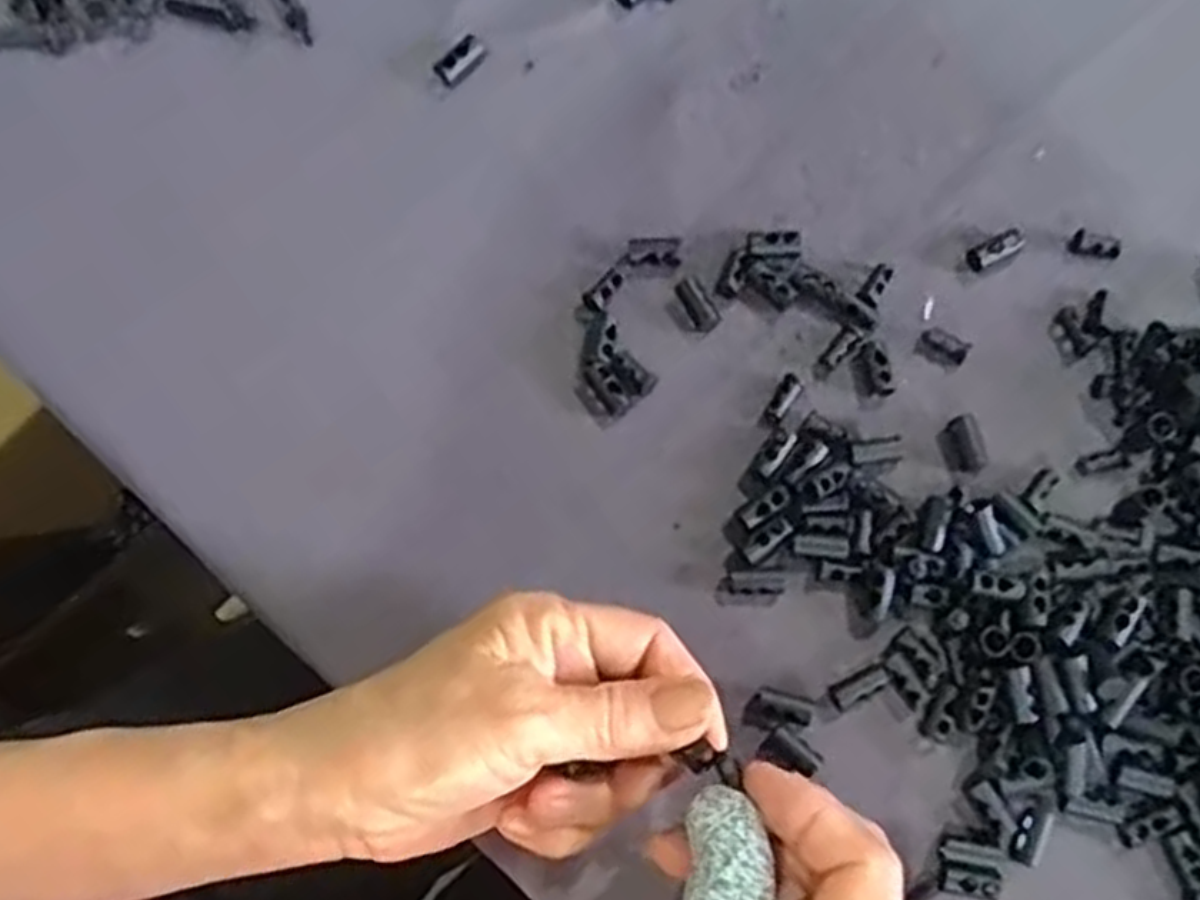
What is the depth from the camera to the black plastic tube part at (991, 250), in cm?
36.3
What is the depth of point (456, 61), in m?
0.37
